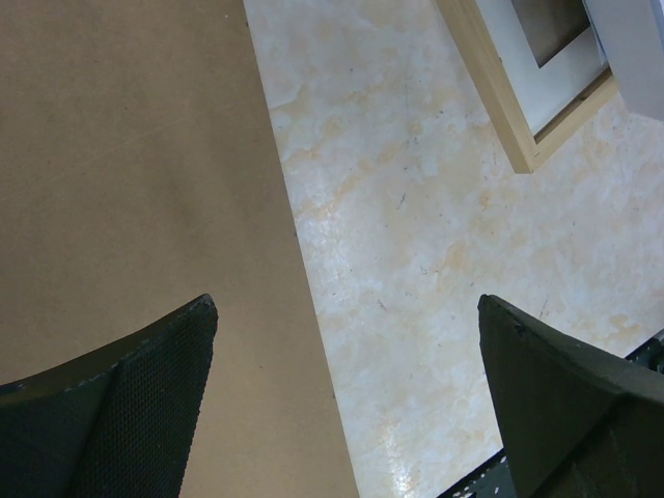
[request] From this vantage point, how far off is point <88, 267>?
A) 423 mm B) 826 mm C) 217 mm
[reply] C
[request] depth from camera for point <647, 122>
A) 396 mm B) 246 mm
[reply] A
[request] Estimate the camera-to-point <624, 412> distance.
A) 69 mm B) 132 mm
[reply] A
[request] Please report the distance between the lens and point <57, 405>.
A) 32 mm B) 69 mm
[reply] B
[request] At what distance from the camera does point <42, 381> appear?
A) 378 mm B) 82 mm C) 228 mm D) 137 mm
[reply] B
